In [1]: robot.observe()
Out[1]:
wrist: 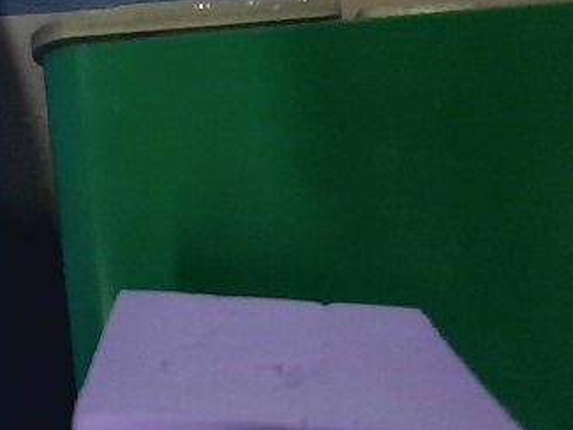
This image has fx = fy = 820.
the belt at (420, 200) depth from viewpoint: 216 millimeters
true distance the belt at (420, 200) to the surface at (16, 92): 142 millimeters
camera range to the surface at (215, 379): 114 millimeters
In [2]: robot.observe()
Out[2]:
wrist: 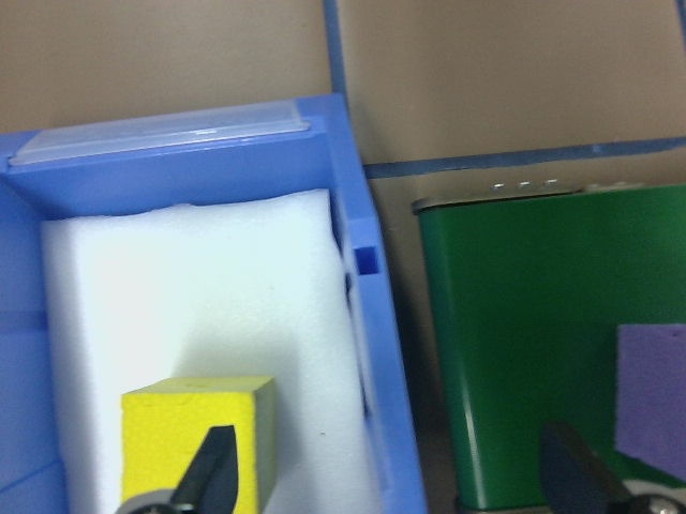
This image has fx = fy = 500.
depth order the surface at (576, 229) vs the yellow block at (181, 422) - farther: the surface at (576, 229)
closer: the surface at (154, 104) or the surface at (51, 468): the surface at (51, 468)
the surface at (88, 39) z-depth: 337 millimeters
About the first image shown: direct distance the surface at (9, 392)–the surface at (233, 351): 159 millimeters
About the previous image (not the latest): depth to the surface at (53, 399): 258 millimeters
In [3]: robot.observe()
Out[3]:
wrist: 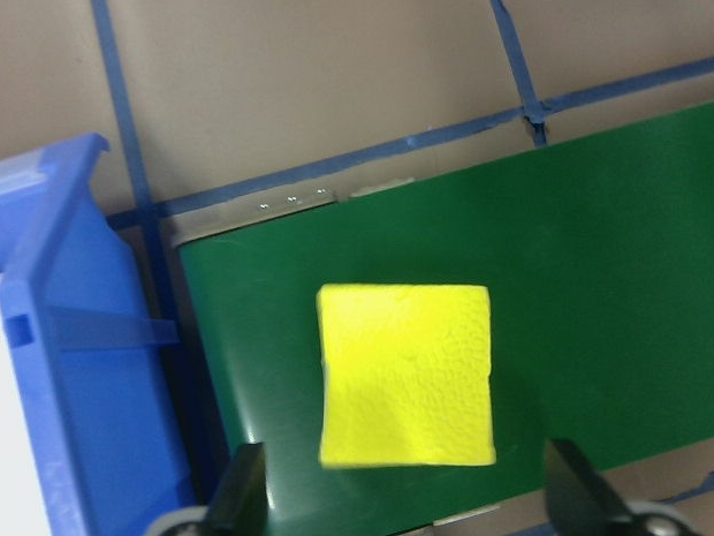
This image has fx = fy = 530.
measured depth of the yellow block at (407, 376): 219 millimeters
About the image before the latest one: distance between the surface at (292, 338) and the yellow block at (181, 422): 79 millimeters
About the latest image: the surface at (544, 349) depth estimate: 238 millimeters
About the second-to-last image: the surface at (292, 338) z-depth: 279 millimeters
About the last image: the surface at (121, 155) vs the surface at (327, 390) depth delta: 99 millimeters
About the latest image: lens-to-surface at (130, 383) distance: 245 millimeters
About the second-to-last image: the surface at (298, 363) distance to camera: 277 millimeters
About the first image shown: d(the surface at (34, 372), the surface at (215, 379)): 164 millimeters
